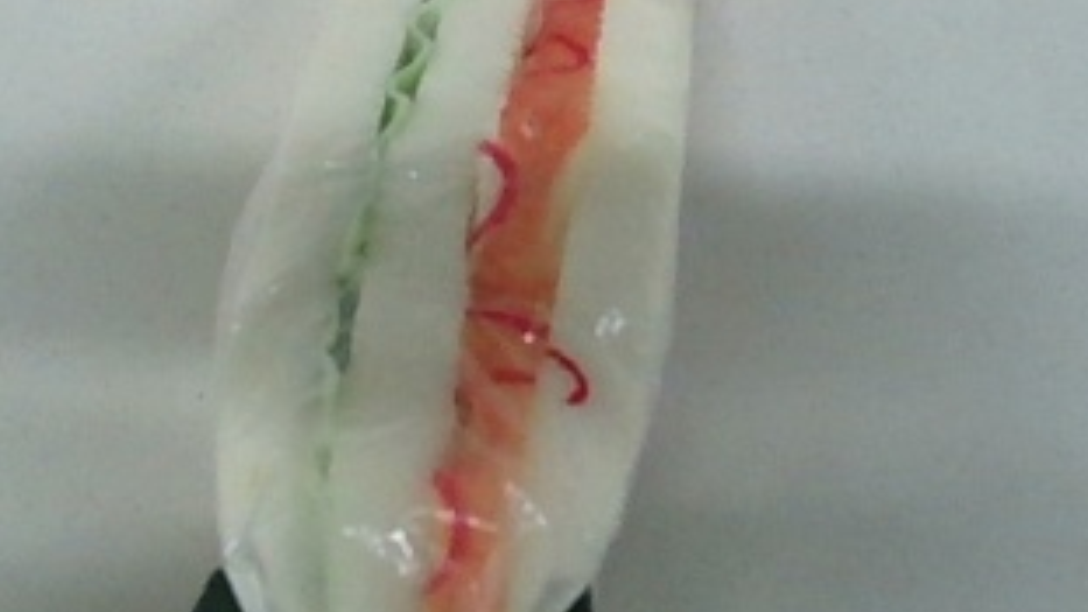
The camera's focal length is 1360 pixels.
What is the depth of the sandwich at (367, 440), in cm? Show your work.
True span ≈ 4.3 cm
Edges: (215, 427), (633, 463)
Apparent span = √((633 - 215)² + (463 - 427)²) = 420 px
Distance = focal length × true span / apparent span = 1360 × 4.3 / 420 = 13.9 cm
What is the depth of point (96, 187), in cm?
20.8
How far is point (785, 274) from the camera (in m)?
0.22
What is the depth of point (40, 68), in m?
0.20
